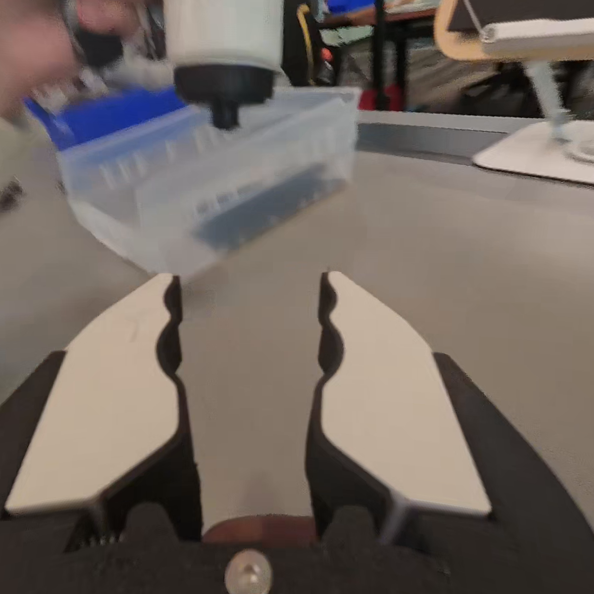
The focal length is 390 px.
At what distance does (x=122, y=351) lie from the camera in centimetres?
8.6

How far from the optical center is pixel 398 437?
0.241ft

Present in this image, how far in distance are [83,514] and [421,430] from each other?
0.196ft

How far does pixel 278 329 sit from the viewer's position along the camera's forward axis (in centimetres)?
29.9

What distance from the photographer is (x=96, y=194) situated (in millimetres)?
461

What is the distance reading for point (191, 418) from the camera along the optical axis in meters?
0.243

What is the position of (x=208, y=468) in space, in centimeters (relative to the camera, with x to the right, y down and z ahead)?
(-5.0, 9.6, 21.2)

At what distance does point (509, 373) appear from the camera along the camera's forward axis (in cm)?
24.2

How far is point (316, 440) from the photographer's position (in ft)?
0.234

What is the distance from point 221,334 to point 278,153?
0.196 metres

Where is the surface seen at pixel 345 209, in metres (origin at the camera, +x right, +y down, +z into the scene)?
(0.051, -0.096, 0.444)

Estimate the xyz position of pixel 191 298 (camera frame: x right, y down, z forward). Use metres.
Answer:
(-0.098, 0.002, 0.348)

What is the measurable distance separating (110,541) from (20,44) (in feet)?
0.919

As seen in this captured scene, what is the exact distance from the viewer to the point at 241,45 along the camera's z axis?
22.1 cm

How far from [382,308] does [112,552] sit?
0.084 m

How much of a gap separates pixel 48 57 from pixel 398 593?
1.006 feet

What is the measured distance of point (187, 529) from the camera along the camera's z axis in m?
0.185
